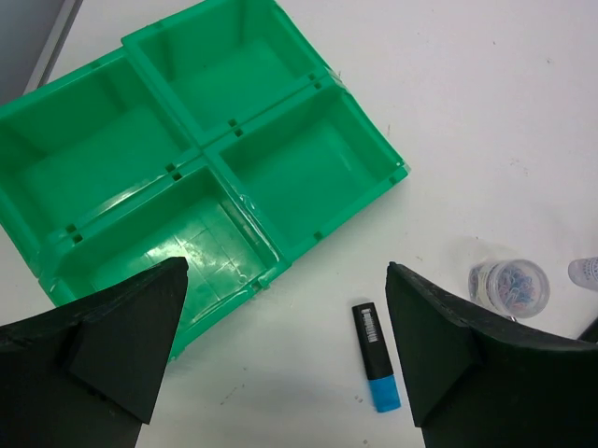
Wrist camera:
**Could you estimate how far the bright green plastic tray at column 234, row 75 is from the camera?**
402 mm

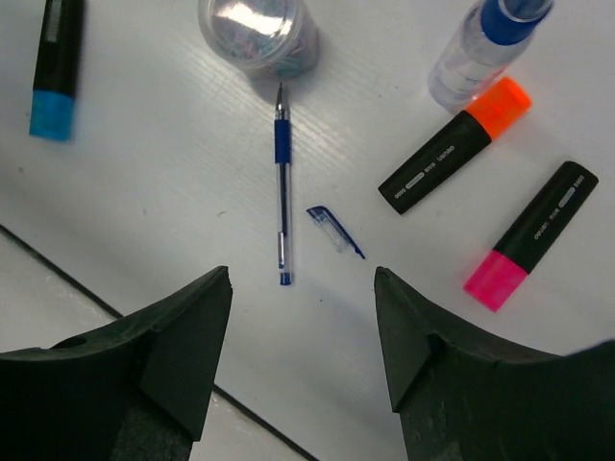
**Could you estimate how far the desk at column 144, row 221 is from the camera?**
274 mm

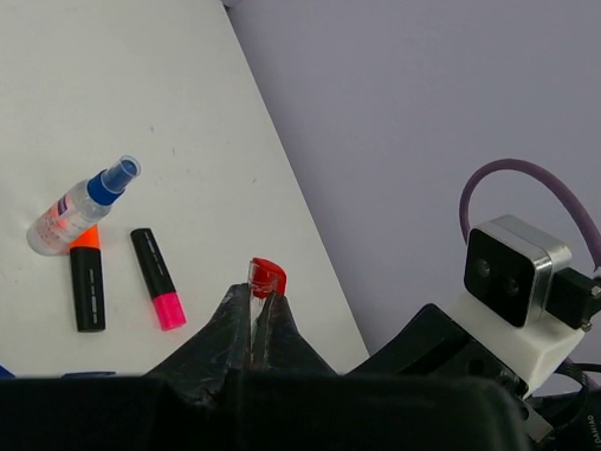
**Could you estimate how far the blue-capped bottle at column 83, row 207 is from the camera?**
335 mm

